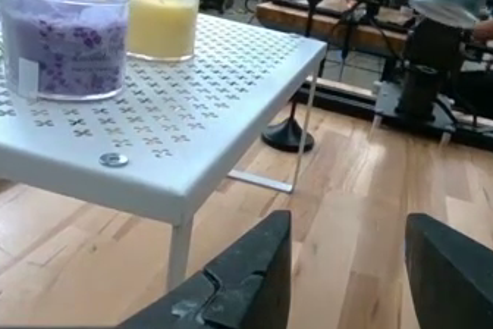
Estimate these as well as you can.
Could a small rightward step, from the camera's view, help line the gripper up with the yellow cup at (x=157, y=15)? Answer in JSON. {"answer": "no"}
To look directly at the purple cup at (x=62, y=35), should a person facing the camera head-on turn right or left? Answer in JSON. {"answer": "right"}
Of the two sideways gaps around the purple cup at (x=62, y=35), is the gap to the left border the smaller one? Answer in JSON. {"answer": "yes"}
